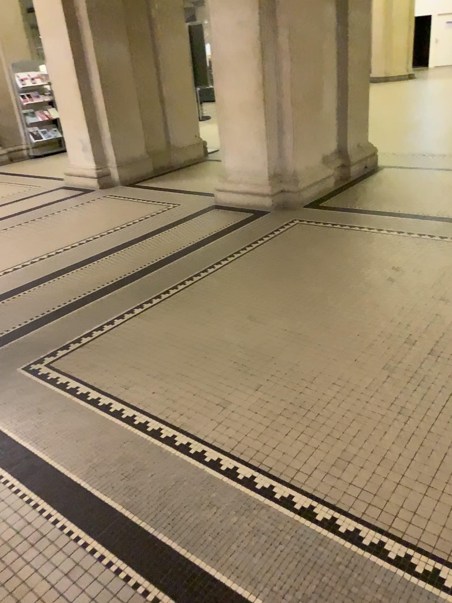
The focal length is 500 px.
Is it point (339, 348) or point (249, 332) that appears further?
point (249, 332)

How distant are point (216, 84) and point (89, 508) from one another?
4.08 m

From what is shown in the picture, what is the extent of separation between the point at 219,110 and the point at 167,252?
67.8 inches

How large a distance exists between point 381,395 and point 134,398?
109cm

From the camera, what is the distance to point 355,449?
1.85m

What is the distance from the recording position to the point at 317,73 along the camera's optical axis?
4.75 m

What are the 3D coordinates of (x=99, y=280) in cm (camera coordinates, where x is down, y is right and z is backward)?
(-10, -91, -359)

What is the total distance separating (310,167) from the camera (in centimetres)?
496

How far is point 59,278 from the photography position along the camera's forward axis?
369 centimetres

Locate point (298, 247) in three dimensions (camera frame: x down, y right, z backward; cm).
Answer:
(-36, 56, -381)

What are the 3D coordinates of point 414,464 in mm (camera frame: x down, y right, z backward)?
(593, 665, -1753)

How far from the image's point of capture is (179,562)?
1.50m

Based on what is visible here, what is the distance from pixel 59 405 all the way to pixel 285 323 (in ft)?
4.09

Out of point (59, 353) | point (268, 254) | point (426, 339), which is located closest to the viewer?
point (426, 339)

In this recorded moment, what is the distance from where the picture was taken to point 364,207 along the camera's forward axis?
4.55m

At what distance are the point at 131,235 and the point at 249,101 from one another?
164 centimetres

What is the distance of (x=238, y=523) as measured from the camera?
1607 mm

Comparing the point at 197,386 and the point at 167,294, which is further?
the point at 167,294

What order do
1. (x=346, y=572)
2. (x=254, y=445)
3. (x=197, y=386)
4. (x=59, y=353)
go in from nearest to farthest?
(x=346, y=572) < (x=254, y=445) < (x=197, y=386) < (x=59, y=353)

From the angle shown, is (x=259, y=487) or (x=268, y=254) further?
(x=268, y=254)

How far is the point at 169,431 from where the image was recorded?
2.05m

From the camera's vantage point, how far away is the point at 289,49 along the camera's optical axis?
4465 mm

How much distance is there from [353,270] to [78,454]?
212cm
